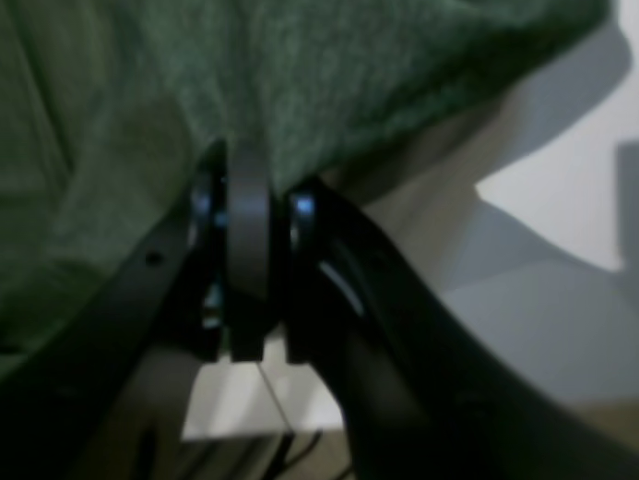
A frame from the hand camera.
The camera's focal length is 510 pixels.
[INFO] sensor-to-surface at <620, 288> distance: 14.6 cm
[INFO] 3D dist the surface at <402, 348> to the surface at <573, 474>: 2.2 cm
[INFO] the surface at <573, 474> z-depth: 5.2 cm
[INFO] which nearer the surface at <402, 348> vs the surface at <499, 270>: the surface at <402, 348>
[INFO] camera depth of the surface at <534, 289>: 15.5 cm
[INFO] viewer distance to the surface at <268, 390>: 20.6 cm
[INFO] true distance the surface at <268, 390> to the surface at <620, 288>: 12.7 cm
